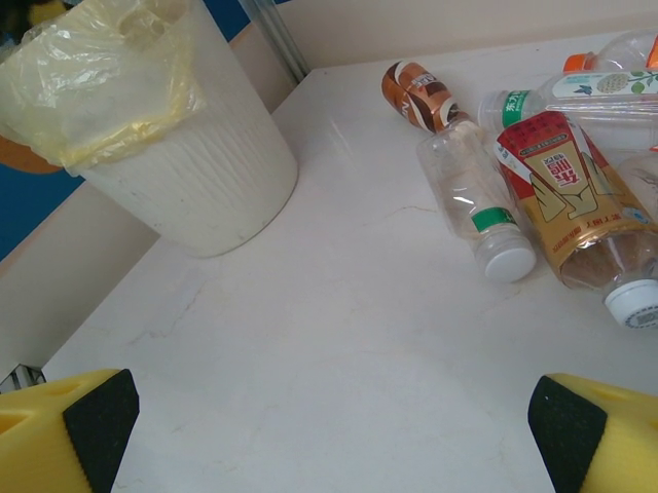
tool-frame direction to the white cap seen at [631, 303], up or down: down
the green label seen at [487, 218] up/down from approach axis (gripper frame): down: 5.0 cm
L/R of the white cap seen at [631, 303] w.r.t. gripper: right
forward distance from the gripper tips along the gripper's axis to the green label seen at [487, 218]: 22.4 cm
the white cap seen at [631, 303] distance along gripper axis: 12.6 cm
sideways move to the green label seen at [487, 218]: right: 12.2 cm
